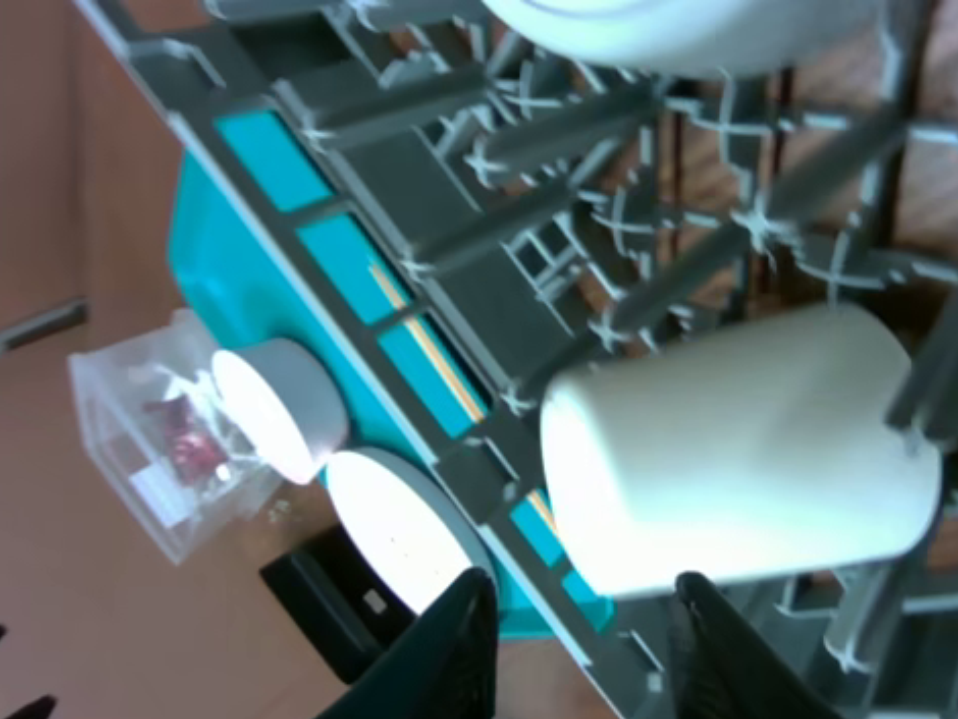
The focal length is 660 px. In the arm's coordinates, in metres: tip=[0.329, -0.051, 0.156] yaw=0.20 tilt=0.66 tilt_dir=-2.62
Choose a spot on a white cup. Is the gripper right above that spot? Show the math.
White cup: at (284, 406)
Where the gripper would land: (888, 241)
Gap right in the picture ≈ -0.344 m
Gap up in the picture ≈ -0.210 m
Picture right, in the arm's axes = (cos(yaw), sin(yaw)) = (cos(0.20), sin(0.20)) = (0.980, 0.199)
Picture up, in the arm's axes = (-sin(yaw), cos(yaw)) = (-0.199, 0.980)
Move = gap right × picture right + gap up × picture up = -0.344 × (0.980, 0.199) + (-0.210) × (-0.199, 0.980) = (-0.295, -0.274) m
New position = tip + move = (0.329, -0.051) + (-0.295, -0.274) = (0.034, -0.325) m
Length of the move = √((-0.295)² + (-0.274)²) = 0.403 m
Lined up (within 0.02 m)? 0.403 ≥ 0.02, so no
